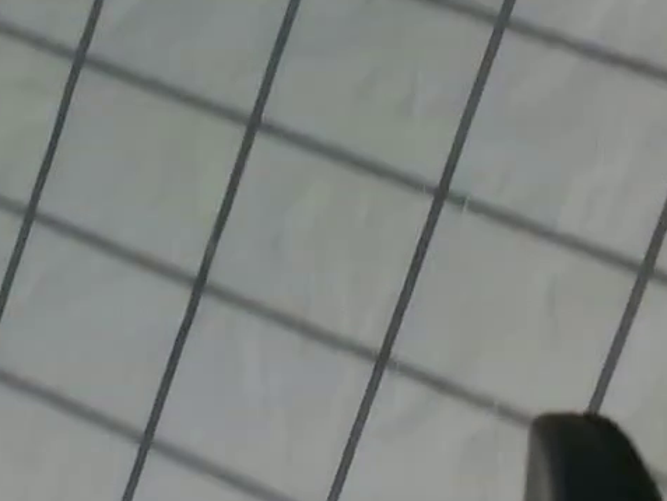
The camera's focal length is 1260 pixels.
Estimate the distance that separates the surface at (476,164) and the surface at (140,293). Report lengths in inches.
3.4

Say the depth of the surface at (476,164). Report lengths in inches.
11.4

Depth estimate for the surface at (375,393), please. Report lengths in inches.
11.7

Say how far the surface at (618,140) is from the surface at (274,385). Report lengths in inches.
3.8

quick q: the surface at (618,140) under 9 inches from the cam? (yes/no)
No.

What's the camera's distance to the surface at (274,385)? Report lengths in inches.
11.8

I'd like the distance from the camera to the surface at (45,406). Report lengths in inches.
12.3

